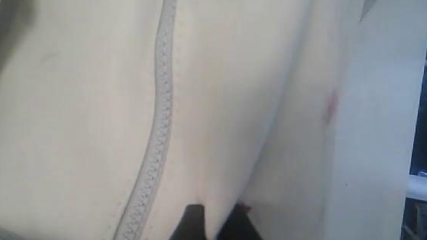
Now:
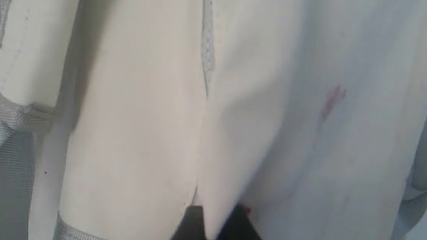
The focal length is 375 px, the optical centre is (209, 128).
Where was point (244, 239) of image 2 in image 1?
on the gripper
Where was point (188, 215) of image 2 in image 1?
on the gripper
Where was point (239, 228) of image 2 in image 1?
on the gripper
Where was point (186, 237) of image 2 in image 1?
on the gripper
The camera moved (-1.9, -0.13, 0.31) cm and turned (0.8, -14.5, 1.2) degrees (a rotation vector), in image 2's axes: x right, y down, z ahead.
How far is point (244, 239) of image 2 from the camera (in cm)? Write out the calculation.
In image 1: it moves with the camera, so can't triangulate
Estimated depth ≈ 9.2 cm
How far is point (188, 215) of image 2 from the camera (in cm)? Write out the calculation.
In image 1: it moves with the camera, so can't triangulate
Estimated depth ≈ 10.5 cm
